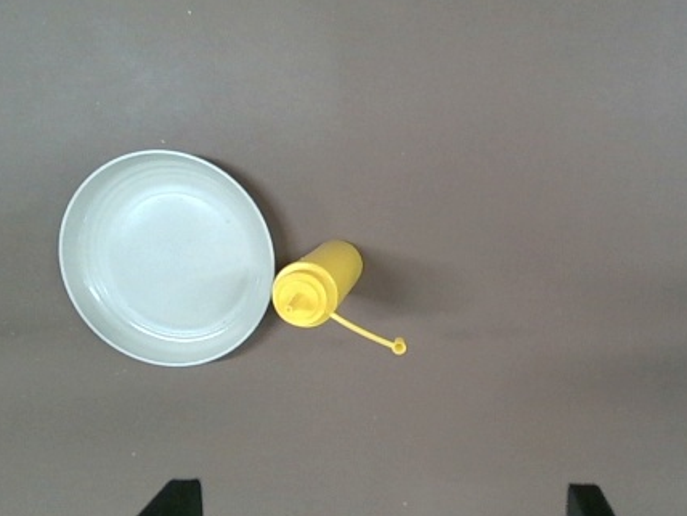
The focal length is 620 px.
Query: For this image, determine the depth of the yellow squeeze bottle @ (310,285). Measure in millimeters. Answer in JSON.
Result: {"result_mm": 430}
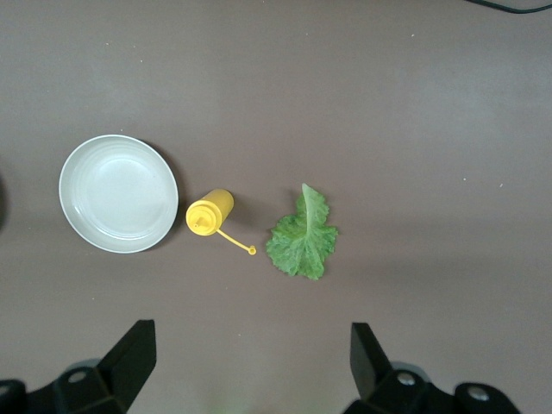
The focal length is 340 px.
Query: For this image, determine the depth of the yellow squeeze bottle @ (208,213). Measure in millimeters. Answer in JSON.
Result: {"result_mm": 423}
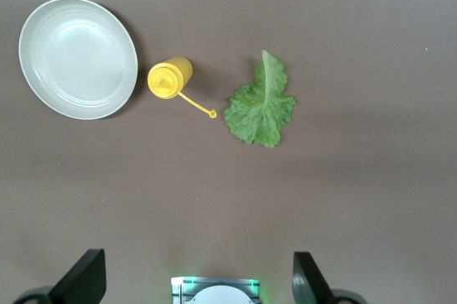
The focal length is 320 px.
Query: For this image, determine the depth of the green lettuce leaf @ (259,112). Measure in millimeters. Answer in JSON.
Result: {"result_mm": 557}
